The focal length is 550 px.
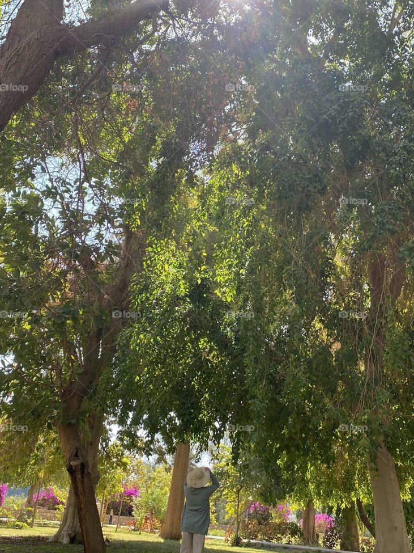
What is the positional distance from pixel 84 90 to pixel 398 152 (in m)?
5.00

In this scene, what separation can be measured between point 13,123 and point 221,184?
352 cm

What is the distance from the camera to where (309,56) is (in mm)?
8746

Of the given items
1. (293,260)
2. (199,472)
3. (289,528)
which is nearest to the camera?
(293,260)

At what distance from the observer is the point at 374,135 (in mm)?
7342

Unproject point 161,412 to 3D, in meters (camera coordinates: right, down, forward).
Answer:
(-0.70, 2.09, 8.45)

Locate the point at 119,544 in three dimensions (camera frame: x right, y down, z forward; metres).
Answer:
(-2.38, 7.34, 15.00)

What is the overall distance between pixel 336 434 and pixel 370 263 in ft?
9.38

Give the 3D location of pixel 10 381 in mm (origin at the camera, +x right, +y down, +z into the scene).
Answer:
(-2929, 1566, 8260)

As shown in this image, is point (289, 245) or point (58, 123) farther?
point (58, 123)

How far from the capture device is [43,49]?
20.7 ft

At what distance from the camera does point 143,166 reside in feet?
30.9

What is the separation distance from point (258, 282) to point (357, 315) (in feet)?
5.19

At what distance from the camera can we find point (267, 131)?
854 centimetres

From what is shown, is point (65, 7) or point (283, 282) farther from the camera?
point (65, 7)

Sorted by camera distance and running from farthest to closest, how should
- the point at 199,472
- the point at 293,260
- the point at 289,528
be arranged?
1. the point at 289,528
2. the point at 199,472
3. the point at 293,260

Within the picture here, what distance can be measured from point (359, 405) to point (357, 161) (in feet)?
11.3

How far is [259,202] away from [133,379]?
11.2ft

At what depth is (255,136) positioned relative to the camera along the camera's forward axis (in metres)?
8.67

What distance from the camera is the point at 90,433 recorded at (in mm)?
11556

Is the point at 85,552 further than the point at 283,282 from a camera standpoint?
Yes

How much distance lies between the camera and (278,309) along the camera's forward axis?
8061 millimetres

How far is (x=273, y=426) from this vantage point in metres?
8.39
